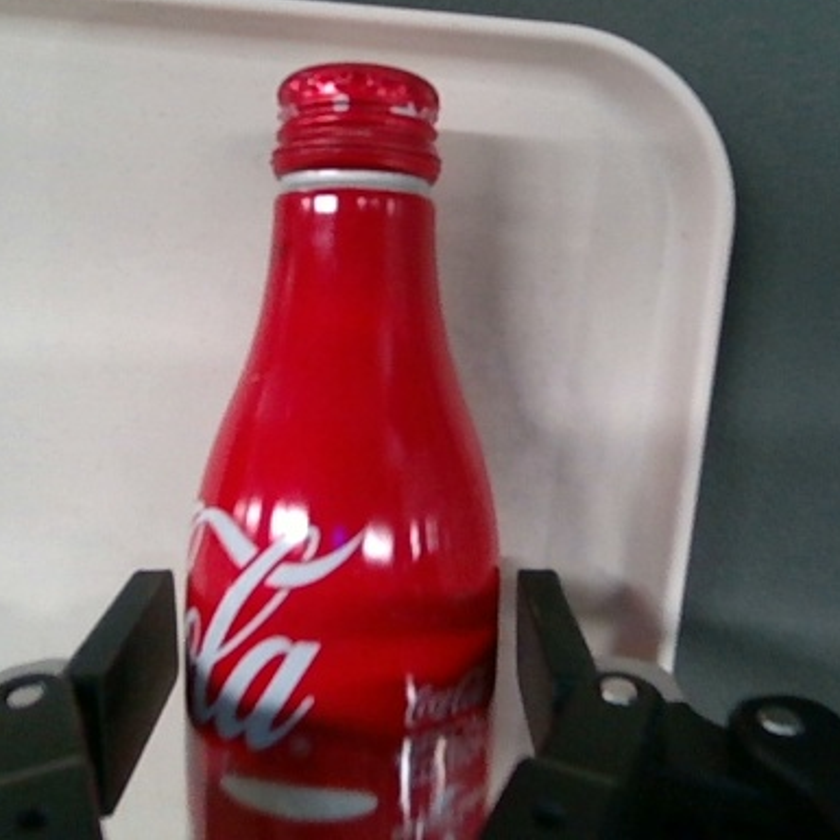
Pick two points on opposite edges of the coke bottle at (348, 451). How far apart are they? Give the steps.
True span ≈ 4.4 cm
Opposite edges: (212, 451), (478, 451)
Apparent span = 478 − 212 = 266 px
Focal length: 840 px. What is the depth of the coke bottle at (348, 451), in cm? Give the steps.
Depth = focal length × true span ÷ apparent span = 840 × 4.4 ÷ 266 = 13.9 cm
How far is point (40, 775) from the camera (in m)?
0.082
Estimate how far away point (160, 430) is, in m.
0.181
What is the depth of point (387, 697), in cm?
12.1
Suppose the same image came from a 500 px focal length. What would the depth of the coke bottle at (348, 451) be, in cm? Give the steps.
Depth = focal length × true span ÷ apparent span = 500 × 4.4 ÷ 266 = 8.3 cm
